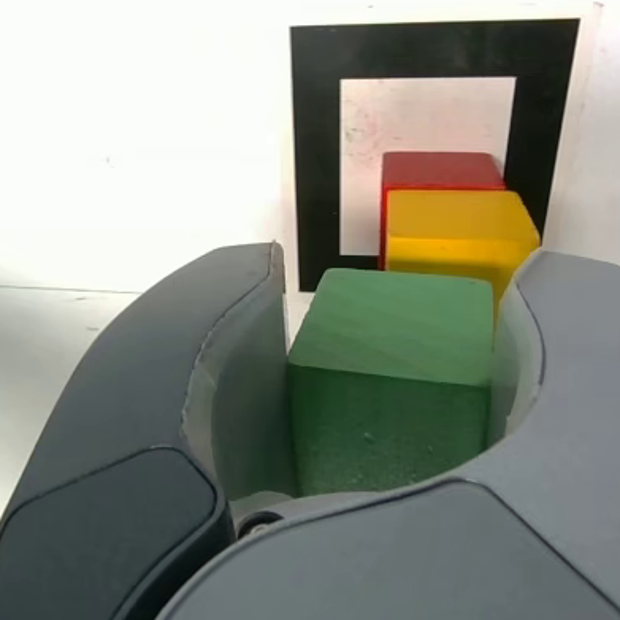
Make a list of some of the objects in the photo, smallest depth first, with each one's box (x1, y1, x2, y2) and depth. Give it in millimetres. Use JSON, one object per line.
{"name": "yellow cube", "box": [385, 190, 539, 308], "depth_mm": 162}
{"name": "red cube", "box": [379, 152, 506, 270], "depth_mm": 214}

